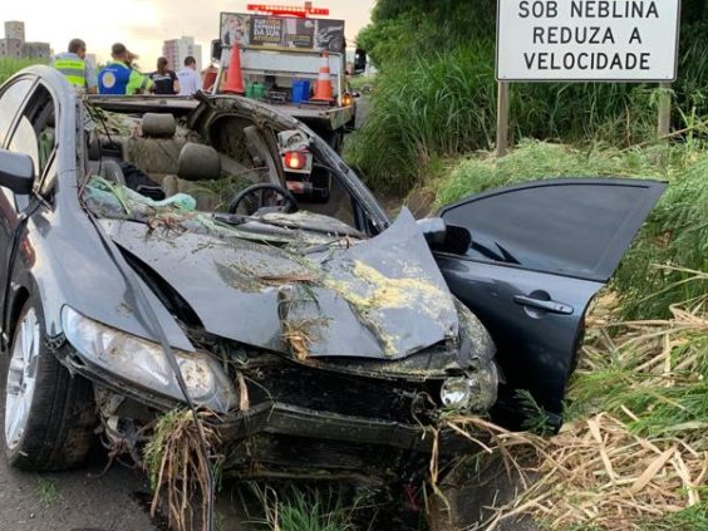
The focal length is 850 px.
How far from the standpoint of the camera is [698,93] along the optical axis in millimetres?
6206

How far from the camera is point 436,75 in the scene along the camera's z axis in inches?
334

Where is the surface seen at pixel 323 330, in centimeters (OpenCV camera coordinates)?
(-10, 21, 274)

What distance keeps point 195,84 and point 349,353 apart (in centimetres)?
1219

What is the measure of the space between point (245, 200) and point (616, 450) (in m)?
2.56

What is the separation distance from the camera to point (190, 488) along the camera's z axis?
9.32 feet

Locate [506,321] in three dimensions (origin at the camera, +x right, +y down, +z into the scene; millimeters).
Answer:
(597, 222, 3344)

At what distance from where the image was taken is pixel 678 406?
2.82m

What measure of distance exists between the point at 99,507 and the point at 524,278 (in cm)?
185

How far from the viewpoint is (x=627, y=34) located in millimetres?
5751

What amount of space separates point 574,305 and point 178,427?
1.55 m

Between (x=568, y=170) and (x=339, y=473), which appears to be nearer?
(x=339, y=473)

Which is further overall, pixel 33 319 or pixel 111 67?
pixel 111 67

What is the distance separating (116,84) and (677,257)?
10213 millimetres

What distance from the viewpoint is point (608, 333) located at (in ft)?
12.1

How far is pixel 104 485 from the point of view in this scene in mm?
3205

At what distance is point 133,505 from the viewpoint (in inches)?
122

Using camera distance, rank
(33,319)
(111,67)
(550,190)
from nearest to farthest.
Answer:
(33,319) → (550,190) → (111,67)

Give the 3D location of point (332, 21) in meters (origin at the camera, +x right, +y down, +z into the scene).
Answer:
(-0.36, -3.90, 13.55)

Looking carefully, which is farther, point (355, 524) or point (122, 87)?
point (122, 87)

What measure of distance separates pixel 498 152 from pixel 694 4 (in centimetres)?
207

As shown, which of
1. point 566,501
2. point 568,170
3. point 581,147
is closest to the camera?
point 566,501

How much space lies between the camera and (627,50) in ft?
18.9
